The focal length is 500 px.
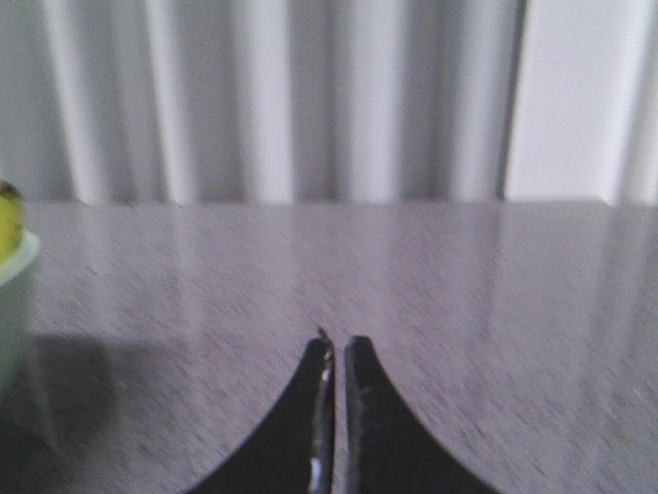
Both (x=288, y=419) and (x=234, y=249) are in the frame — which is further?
(x=234, y=249)

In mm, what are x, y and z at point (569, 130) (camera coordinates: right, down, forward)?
(290, -130, 623)

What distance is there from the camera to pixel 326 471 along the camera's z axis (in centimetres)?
7.2

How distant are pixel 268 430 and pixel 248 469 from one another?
1.0 cm

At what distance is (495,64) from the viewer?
23.81 inches

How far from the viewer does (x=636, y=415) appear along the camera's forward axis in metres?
0.26

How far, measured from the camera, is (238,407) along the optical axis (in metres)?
0.28

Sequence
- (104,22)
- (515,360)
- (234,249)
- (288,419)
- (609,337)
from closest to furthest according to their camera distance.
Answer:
(288,419) < (515,360) < (609,337) < (234,249) < (104,22)

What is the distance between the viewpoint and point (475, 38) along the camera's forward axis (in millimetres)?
596

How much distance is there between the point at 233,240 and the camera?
0.53 metres

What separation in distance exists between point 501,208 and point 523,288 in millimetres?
229

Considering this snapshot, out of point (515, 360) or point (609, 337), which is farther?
point (609, 337)

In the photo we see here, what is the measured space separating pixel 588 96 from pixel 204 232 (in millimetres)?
478

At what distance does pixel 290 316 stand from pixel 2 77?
54.2 centimetres

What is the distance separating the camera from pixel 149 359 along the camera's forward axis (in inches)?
12.64

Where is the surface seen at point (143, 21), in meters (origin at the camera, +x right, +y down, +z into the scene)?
(-0.226, -0.257, 0.606)

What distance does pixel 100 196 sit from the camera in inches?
27.49

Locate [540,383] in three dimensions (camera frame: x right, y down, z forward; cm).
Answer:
(11.8, 8.4, 28.9)

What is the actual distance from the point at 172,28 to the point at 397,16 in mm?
267

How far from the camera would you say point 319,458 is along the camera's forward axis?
70 millimetres

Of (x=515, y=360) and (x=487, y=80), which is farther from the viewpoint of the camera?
(x=487, y=80)

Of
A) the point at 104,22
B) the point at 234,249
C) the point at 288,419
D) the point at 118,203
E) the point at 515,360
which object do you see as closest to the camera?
the point at 288,419

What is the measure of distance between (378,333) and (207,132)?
1.375ft
